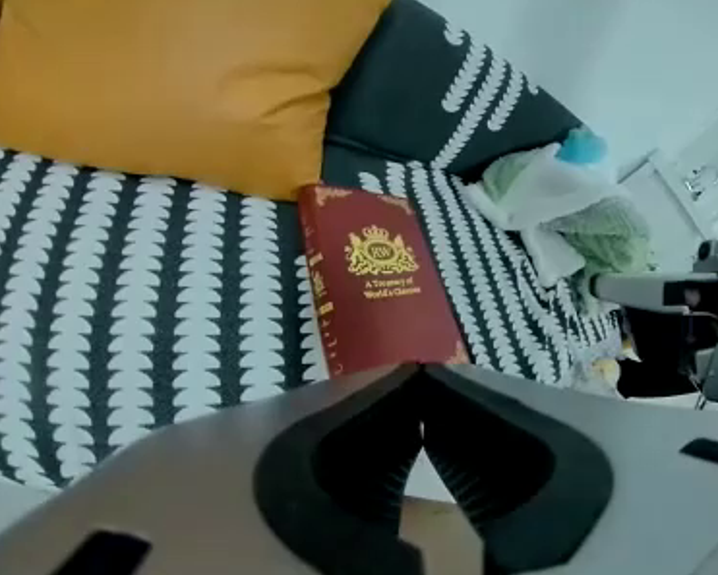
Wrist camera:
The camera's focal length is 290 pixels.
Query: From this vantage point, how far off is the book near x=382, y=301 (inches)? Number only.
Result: 13.8
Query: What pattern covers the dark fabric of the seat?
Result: White scalloped stripes
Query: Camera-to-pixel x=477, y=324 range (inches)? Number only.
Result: 18.6
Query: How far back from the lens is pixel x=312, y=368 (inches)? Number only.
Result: 13.4
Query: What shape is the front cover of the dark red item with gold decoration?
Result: It is rectangular.
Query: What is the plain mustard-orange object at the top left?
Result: A cushion
